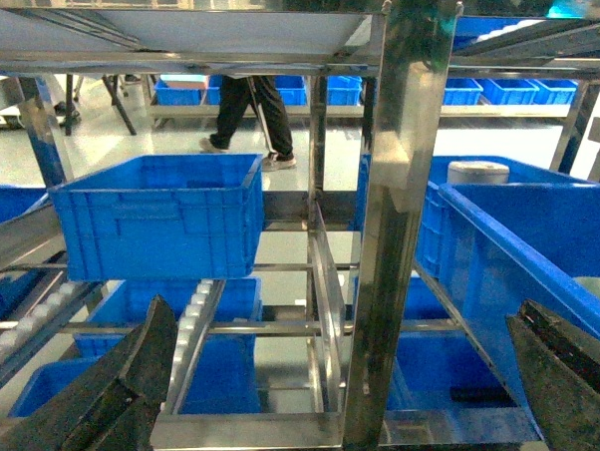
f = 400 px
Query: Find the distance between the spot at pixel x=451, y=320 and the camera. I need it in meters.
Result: About 0.621 meters from the camera.
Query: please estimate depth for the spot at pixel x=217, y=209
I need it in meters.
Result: The depth is 0.661 meters.
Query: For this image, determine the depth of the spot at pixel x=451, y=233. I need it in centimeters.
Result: That's 61.3 centimeters.
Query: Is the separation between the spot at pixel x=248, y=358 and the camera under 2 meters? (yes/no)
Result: yes
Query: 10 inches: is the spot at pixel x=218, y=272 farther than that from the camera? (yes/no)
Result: yes
